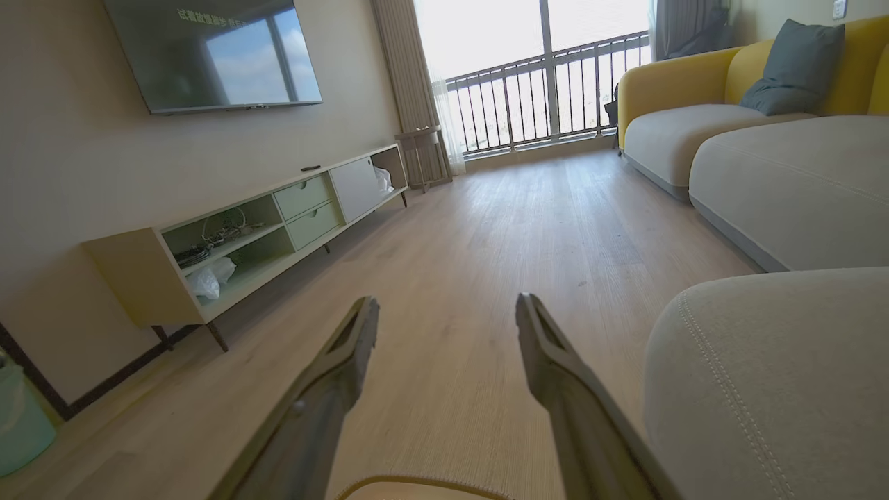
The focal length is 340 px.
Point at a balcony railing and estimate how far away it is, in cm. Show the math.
Location: (514, 110)
Opposite edges: (545, 56), (564, 137)
Size in pixels = √((564 - 545)² + (137 - 56)²) = 83 px
Real size ≈ 80.2 cm
Distance from the camera = focal length × real size / size in pixels = 340 × 80.2 / 83 = 328.5 cm
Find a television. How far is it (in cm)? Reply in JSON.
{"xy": [217, 53], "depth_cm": 160.0}
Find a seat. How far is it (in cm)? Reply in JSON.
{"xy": [668, 132], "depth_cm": 161.4}
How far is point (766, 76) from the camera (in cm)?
147.7
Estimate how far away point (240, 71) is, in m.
1.711
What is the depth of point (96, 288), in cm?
118.9
